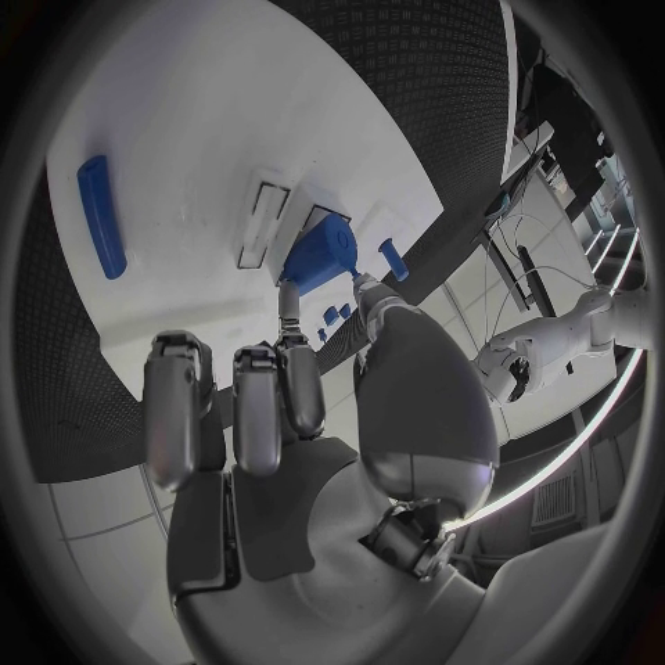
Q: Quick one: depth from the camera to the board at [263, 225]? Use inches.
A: 4.1 inches
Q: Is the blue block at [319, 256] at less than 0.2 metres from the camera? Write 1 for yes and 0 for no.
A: 1
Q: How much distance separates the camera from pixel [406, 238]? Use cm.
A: 24.9 centimetres
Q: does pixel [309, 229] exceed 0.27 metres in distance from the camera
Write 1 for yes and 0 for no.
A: 0
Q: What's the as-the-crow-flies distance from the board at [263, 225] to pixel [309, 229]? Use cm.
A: 3.1 centimetres
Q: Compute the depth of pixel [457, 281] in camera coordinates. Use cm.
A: 109.9 centimetres
